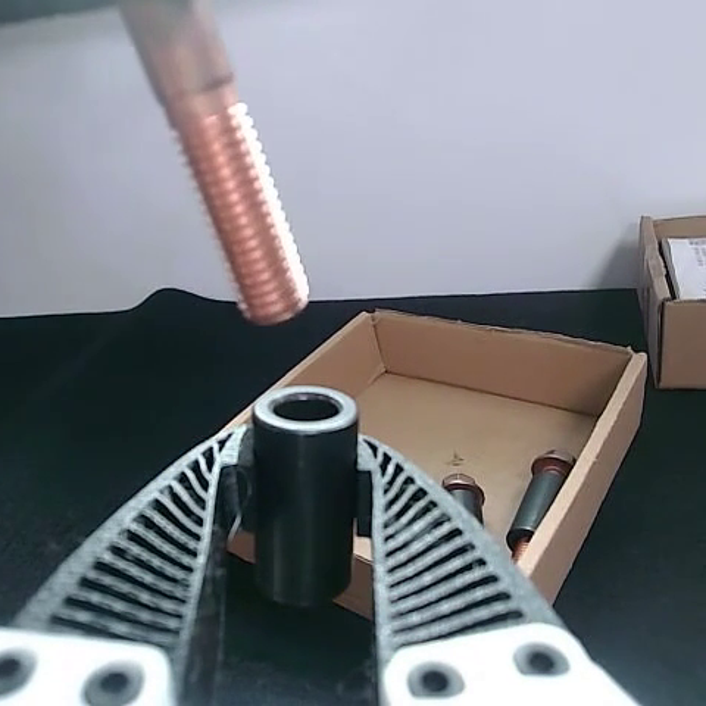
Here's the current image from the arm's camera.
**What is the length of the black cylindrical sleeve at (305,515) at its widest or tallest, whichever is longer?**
4.2 centimeters.

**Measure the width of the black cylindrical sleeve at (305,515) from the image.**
2.0 centimeters.

